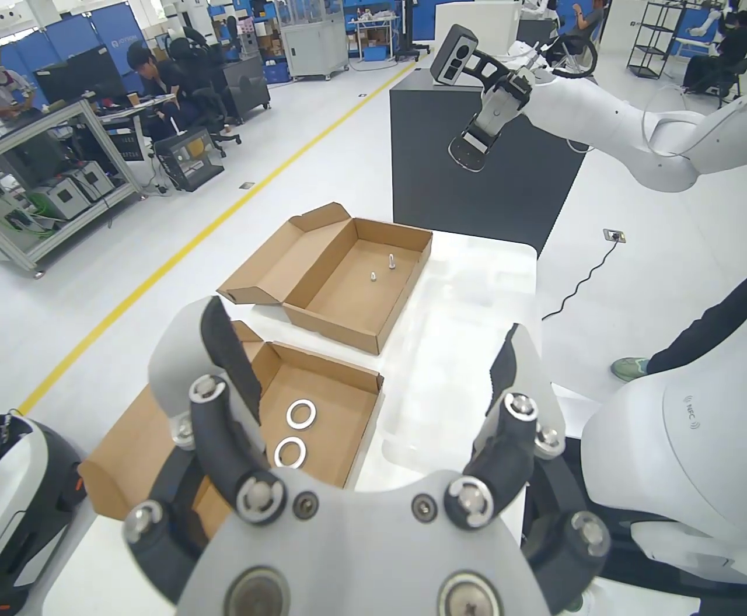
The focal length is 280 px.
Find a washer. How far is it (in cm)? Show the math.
Location: (289, 439)
Edge pixels: (274, 452), (306, 452)
Size in the image = 306 − 274 = 32 px
Actual size ≈ 5.1 cm
Distance = focal length × actual size ÷ size in the image = 280 × 5.1 ÷ 32 = 44.6 cm
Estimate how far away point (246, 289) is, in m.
0.60
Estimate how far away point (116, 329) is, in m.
1.62
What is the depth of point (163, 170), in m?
2.74
